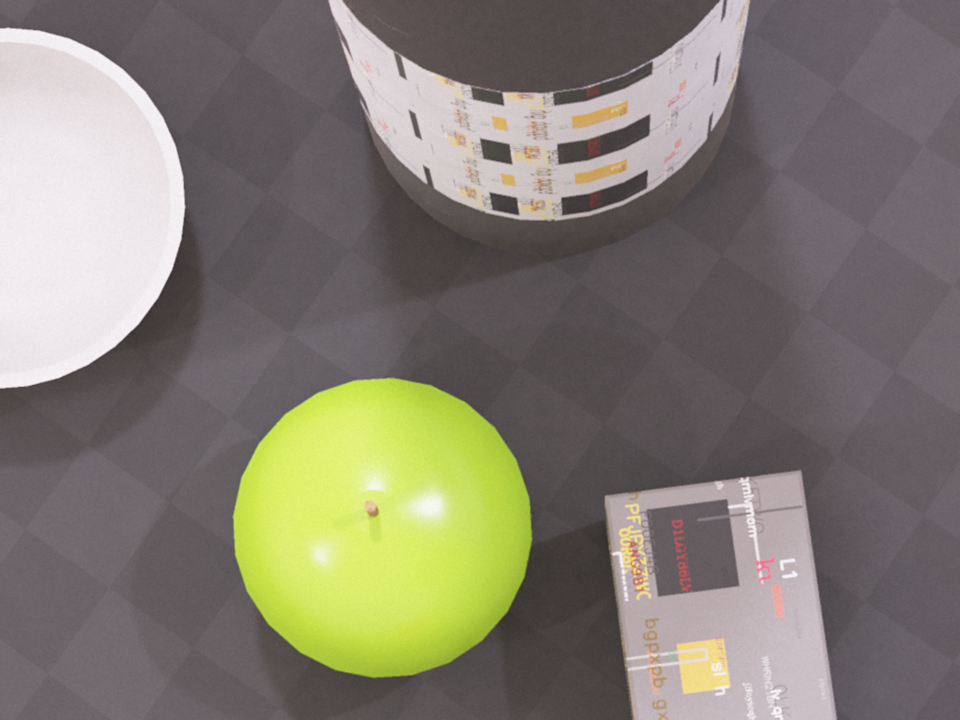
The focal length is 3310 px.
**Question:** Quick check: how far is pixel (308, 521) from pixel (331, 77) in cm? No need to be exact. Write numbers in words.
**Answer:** Thirteen centimetres

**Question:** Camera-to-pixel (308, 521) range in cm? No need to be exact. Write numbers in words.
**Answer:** Seventy centimetres

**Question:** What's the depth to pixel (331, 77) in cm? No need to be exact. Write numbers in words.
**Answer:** Seventy-seven centimetres

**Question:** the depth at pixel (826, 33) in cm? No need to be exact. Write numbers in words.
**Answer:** Seventy-seven centimetres

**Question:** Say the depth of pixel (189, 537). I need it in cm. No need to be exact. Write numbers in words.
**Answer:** Seventy-six centimetres

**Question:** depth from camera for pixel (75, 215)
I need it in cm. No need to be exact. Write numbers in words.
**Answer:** Seventy-seven centimetres

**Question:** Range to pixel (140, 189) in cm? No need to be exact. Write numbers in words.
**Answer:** Seventy-six centimetres

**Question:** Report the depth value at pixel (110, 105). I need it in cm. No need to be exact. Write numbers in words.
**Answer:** Seventy-six centimetres

